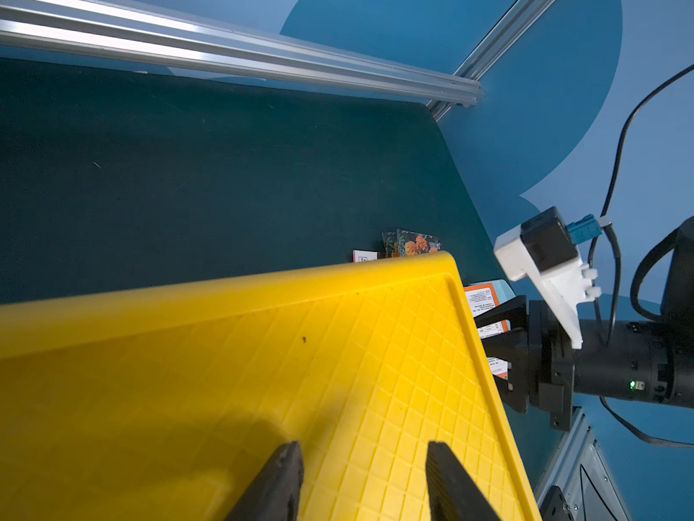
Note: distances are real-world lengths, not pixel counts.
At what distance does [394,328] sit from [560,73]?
1.981ft

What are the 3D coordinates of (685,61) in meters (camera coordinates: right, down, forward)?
(0.473, -0.260, 0.393)

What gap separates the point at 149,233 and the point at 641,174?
68.5 cm

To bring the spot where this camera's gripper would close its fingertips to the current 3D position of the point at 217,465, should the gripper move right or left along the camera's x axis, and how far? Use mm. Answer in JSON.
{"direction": "left", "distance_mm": 44}

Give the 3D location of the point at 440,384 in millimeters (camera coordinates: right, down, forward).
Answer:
(46, 57, 137)

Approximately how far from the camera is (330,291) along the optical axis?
121 millimetres

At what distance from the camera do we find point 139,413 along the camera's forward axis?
82 mm

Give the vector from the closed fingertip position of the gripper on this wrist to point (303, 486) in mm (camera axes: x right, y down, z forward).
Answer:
(-20, 15, 2)

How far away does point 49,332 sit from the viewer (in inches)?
3.00

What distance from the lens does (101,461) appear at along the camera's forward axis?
0.246 feet

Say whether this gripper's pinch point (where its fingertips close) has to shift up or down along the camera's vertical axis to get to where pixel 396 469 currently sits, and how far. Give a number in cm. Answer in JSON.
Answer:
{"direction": "down", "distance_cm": 2.3}

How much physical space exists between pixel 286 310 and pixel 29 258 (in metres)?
0.257

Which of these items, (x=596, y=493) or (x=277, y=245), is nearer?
(x=277, y=245)

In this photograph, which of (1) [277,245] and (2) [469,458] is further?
(1) [277,245]

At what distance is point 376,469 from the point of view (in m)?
0.108

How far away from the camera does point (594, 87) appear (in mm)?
470

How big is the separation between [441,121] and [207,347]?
71.2 centimetres

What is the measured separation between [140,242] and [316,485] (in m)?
0.270

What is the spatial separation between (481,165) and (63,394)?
0.704 m

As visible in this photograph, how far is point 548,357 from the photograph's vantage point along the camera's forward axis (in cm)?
22.7

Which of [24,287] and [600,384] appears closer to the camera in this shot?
[600,384]

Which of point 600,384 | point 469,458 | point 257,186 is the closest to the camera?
point 469,458

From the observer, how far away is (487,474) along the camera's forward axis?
0.433 feet

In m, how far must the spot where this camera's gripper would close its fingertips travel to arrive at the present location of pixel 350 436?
0.017

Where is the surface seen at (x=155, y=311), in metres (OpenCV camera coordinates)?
(-0.056, 0.014, 0.088)

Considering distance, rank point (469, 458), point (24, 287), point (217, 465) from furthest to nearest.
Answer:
point (24, 287), point (469, 458), point (217, 465)

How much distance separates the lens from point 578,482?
49.3cm
